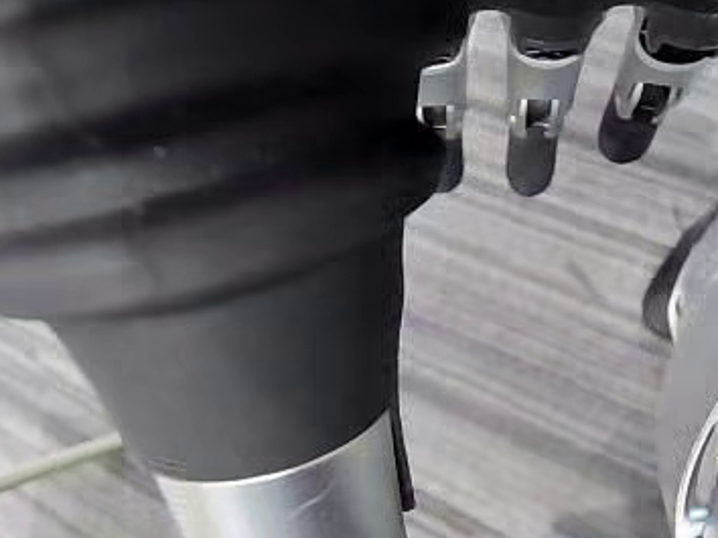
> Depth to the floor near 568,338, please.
57.4 cm
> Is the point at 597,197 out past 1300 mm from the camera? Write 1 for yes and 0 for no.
0
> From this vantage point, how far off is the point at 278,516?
6.3 cm
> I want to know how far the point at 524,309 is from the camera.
59.4 cm
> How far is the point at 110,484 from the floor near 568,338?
65.4 cm
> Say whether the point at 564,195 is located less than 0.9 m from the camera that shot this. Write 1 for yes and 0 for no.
1
